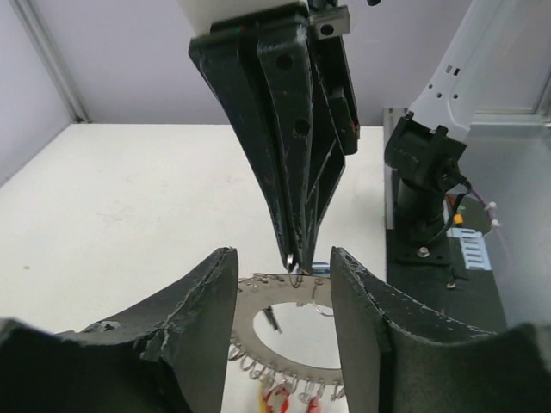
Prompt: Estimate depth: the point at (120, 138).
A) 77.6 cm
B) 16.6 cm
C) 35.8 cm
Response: A

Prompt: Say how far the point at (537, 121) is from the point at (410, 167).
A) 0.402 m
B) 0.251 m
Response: A

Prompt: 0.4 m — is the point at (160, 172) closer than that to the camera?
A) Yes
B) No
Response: B

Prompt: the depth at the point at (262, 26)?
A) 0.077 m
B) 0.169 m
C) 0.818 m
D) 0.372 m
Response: B

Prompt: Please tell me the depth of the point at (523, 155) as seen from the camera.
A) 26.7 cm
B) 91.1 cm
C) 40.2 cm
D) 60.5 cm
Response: D

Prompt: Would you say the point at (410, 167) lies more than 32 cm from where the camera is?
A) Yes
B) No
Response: A

